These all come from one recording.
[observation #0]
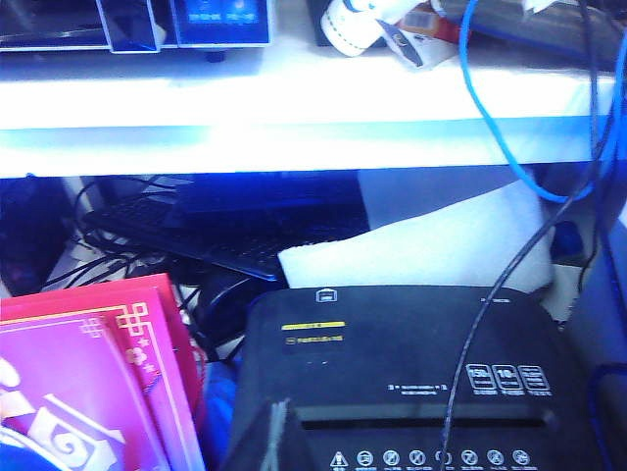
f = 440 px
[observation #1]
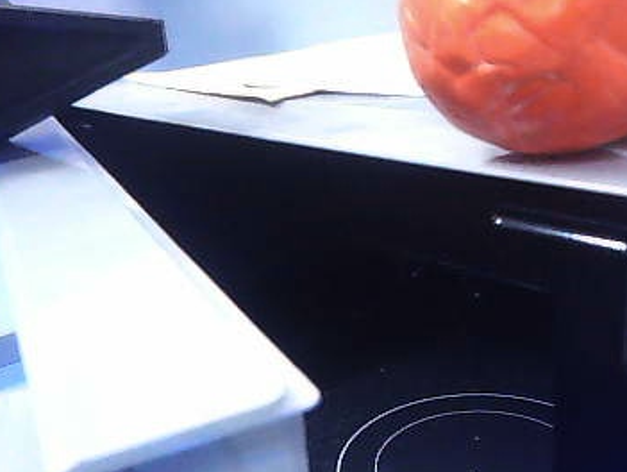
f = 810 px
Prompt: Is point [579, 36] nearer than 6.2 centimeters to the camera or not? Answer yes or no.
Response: No.

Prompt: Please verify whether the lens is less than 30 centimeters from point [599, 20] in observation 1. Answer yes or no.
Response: Yes.

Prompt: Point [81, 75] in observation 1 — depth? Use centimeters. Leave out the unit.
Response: 24.0

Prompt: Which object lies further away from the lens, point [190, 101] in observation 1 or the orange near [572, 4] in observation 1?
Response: point [190, 101] in observation 1

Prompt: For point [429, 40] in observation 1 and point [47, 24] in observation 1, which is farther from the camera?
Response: point [47, 24] in observation 1

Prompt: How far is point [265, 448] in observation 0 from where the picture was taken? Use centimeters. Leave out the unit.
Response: 8.0

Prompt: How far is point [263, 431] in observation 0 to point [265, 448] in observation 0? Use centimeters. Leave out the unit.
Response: 0.5

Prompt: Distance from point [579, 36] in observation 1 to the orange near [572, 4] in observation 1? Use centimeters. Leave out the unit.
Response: 0.6

